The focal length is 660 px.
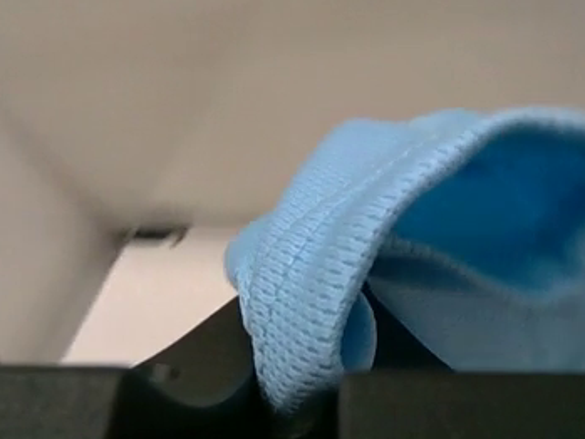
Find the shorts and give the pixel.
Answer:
(312, 263)

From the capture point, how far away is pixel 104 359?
0.967 meters

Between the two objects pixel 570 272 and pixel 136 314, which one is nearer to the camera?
pixel 570 272

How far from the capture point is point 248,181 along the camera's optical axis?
0.930 meters

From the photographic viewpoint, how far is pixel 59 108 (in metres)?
0.926

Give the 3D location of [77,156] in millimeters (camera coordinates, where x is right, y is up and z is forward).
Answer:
(-325, 97, 1022)

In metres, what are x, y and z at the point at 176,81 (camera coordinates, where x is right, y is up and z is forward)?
(-0.138, 0.167, 0.790)

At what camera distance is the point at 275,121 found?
794 mm

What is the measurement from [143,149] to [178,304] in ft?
0.742

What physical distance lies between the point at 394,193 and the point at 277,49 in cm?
62.2

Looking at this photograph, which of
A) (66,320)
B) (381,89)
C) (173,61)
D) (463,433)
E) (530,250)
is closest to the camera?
(463,433)

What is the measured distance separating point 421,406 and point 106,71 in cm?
84.4

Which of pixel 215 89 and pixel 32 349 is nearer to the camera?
pixel 215 89

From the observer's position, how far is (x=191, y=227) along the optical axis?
41.43 inches

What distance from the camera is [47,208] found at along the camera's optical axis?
3.407 ft

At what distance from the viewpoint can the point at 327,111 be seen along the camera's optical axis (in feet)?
2.454

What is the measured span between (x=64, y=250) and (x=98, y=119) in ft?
0.839

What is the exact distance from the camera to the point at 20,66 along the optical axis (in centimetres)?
86.8
